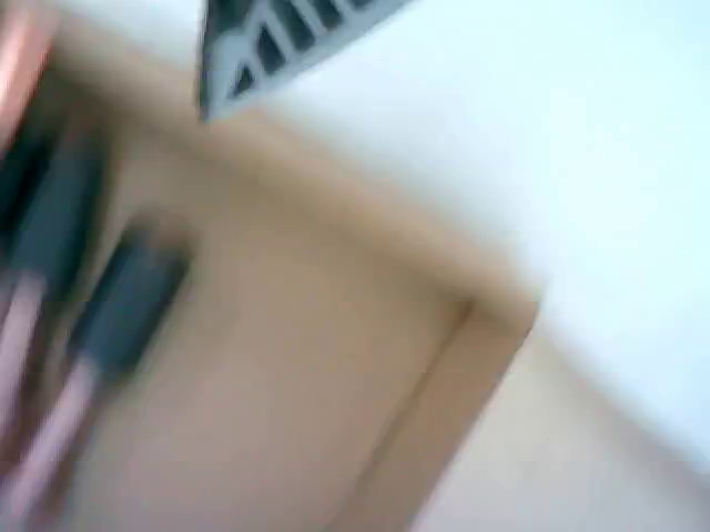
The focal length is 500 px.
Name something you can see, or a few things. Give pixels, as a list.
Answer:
- box (444, 367)

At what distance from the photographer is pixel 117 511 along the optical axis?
0.784 ft
